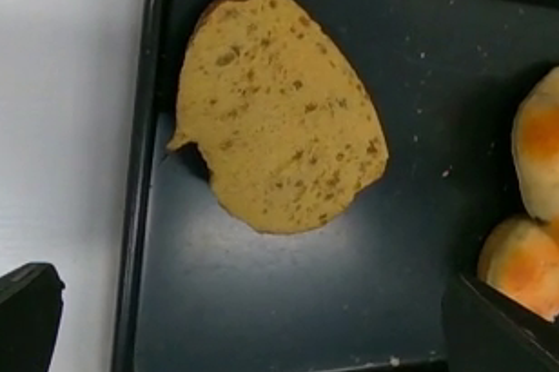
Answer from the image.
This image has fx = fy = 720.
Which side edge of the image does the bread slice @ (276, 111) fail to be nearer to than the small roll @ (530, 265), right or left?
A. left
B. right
B.
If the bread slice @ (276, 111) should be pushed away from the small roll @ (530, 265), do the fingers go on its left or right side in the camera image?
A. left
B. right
B.
